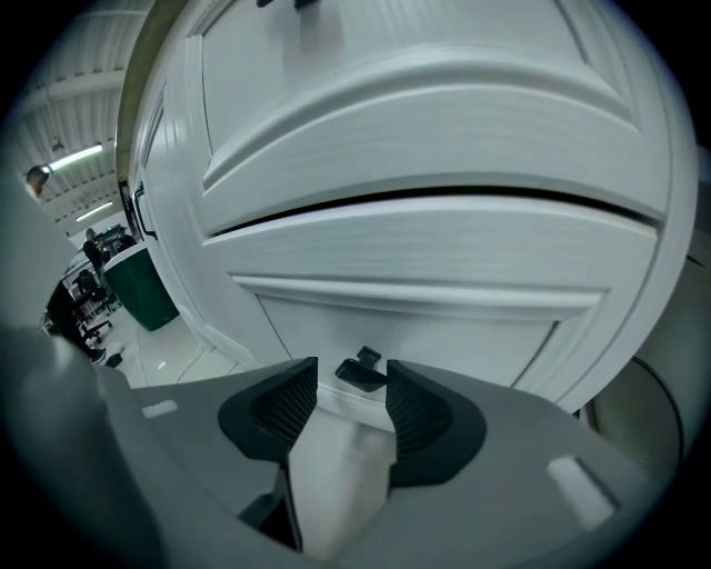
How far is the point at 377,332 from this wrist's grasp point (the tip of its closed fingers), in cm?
2.9

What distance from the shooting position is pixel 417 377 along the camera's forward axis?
0.224 ft

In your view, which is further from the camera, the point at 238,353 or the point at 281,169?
the point at 238,353

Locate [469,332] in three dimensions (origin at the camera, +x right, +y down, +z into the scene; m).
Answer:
(0.065, 0.029, 0.083)

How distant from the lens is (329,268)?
0.289 feet

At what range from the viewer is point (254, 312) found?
150mm

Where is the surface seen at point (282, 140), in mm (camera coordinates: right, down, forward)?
(-34, -66, 61)

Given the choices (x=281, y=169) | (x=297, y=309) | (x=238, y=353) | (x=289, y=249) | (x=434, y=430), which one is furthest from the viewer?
(x=238, y=353)

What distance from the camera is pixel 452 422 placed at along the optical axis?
0.124 ft

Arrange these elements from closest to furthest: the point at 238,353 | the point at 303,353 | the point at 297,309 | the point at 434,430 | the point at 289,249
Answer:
the point at 434,430 → the point at 289,249 → the point at 297,309 → the point at 303,353 → the point at 238,353

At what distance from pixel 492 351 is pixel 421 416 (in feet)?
0.21

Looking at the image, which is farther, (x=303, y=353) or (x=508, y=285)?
(x=303, y=353)

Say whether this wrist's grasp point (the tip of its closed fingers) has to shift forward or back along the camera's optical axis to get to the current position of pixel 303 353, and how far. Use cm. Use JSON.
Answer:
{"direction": "forward", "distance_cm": 5.0}

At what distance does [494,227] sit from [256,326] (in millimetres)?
210

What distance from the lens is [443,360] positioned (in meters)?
0.10

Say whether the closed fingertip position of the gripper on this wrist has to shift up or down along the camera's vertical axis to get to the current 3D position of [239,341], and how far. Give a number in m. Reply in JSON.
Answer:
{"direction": "down", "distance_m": 0.039}

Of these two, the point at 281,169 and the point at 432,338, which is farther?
the point at 432,338

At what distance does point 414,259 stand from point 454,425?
62mm

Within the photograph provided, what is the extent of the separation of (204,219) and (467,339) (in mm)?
219

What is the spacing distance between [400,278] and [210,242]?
0.16m

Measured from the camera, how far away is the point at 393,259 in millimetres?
73

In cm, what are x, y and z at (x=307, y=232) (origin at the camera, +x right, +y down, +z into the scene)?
(-2.5, -2.5, 8.1)

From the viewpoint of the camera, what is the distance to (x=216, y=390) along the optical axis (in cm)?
4.6

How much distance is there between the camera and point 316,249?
8.5 cm

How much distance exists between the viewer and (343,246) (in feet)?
0.26

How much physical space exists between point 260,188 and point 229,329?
0.754ft

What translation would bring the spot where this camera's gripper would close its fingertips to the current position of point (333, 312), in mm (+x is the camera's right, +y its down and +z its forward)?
(-8, -32, 8)
